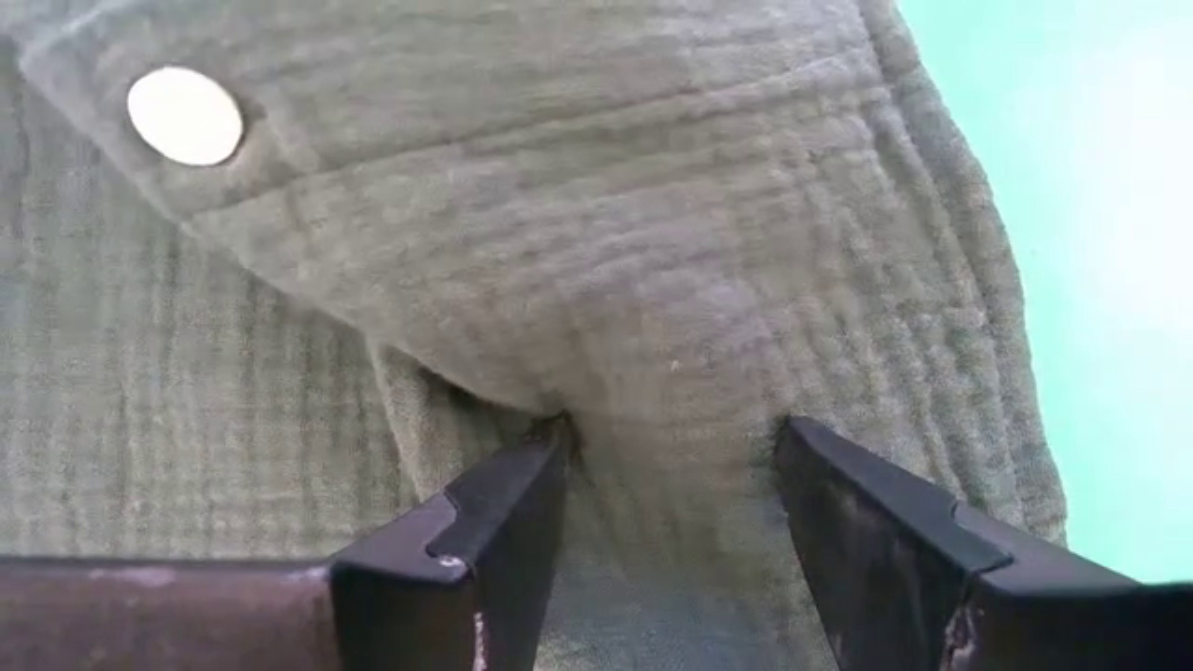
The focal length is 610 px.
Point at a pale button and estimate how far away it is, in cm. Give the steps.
Location: (183, 114)
Edge pixels: (131, 89), (238, 143)
Apparent span = √((238 − 131)² + (143 − 89)²) = 120 px
Actual span ≈ 2.0 cm
Depth = focal length × actual span / apparent span = 610 × 2.0 / 120 = 10.2 cm
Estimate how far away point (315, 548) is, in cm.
11.0
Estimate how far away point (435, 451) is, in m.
0.11
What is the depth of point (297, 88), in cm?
10.2
